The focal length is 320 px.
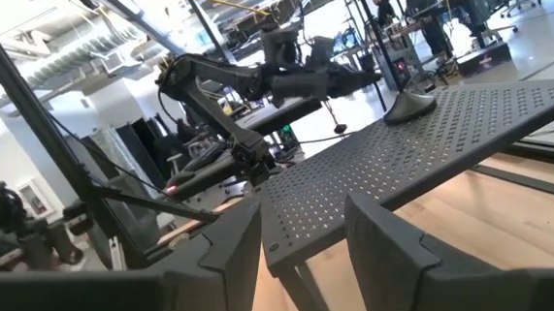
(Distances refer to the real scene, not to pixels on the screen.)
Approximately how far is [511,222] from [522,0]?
5.87m

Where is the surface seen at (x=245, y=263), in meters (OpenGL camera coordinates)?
(-0.007, -0.026, -0.075)

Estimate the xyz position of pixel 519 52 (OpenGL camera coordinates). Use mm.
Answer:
(2839, 1204, -3648)

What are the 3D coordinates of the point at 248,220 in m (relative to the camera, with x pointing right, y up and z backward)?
(-0.007, -0.017, -0.082)

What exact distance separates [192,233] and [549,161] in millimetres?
704

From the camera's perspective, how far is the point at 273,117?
1.14 metres

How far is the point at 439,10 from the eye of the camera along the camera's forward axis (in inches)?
163.42

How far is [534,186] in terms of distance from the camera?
0.38 m

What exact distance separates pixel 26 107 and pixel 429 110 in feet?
2.47

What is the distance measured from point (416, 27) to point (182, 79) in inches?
174.74

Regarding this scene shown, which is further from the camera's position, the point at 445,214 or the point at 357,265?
the point at 445,214

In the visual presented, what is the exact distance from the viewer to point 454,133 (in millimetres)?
295

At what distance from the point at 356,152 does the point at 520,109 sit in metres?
0.16

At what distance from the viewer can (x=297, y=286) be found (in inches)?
9.99

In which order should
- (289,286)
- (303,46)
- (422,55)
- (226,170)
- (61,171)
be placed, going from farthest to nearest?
1. (422,55)
2. (226,170)
3. (61,171)
4. (303,46)
5. (289,286)

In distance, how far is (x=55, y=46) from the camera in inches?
144.46

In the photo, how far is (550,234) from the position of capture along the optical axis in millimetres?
307

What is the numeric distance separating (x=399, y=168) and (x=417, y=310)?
0.779ft

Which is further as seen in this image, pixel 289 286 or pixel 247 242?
pixel 289 286

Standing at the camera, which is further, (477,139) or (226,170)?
(226,170)

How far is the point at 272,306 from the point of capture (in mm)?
408

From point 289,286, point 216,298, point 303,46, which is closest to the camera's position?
point 216,298

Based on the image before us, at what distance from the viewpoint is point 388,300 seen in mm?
75
